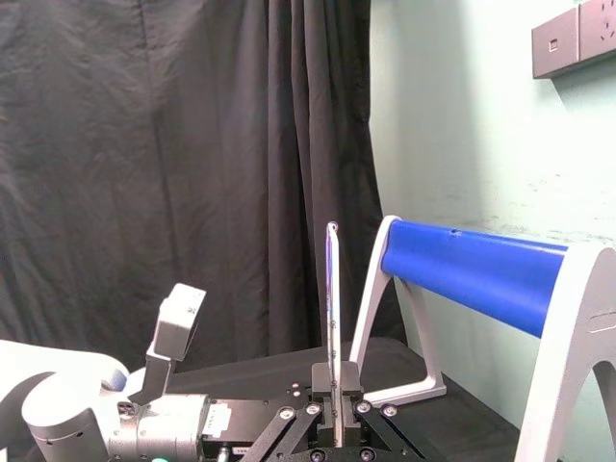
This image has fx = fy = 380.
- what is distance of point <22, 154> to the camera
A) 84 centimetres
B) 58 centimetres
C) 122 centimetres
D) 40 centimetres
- C
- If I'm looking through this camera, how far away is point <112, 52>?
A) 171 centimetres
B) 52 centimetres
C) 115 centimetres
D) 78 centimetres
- C
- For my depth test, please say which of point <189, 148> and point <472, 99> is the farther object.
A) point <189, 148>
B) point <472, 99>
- A
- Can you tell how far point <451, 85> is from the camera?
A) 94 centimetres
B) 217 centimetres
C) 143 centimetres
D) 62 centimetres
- A
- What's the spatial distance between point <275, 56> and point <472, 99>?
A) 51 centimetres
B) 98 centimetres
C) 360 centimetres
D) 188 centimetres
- A
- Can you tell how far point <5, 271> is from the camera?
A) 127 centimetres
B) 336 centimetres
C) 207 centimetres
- A
